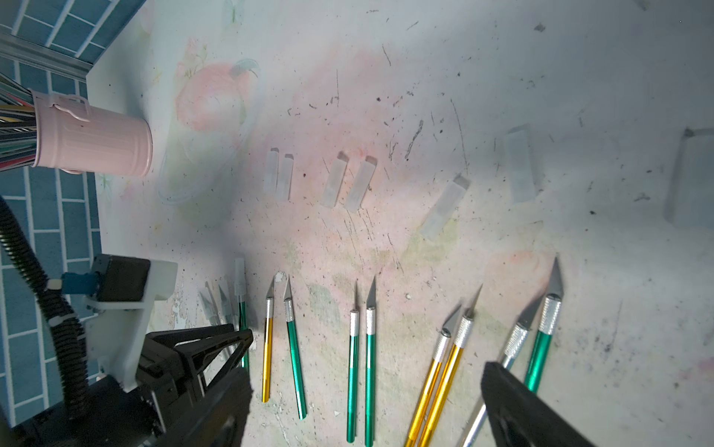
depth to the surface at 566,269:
151 mm
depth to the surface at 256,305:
297 mm
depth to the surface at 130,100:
439 mm
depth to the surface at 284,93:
258 mm
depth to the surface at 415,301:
199 mm
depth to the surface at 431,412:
192 mm
